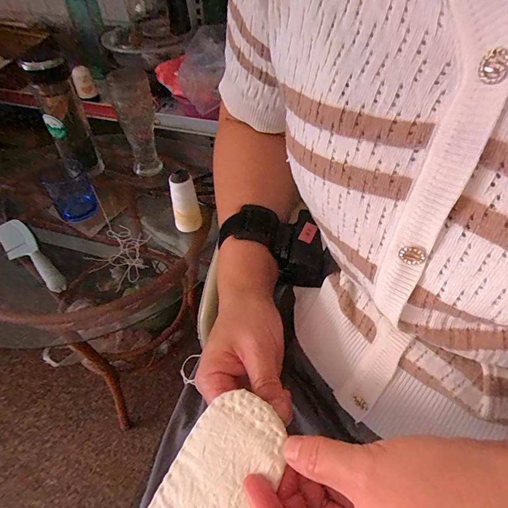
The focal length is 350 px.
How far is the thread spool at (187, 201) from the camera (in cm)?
55.8
